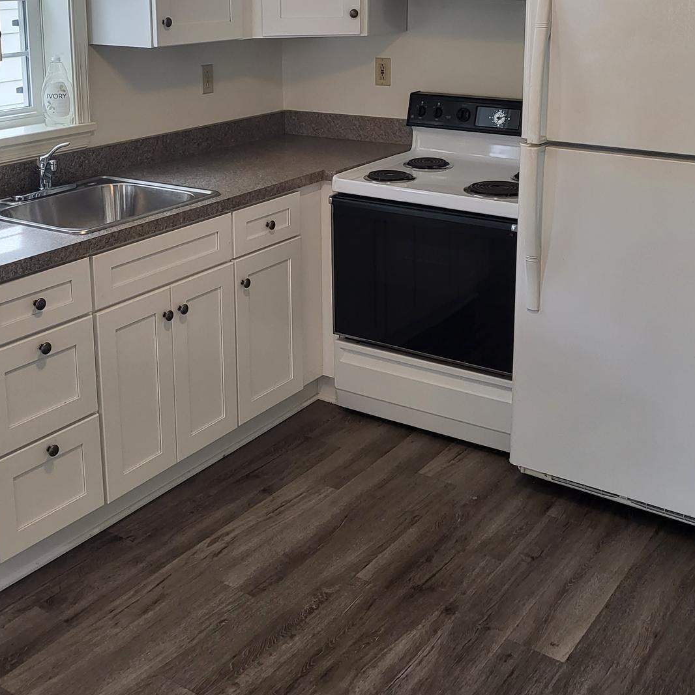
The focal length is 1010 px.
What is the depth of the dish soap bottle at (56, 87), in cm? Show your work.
Endpoints: (54, 56), (59, 126)
Physical size ≈ 22.5 cm
Size in pixels = sqrt((59 - 54)^2 + (126 - 56)^2) = 70 px
Depth = focal length * physical size / size in pixels = 1010 * 22.5 / 70 = 324.6 cm
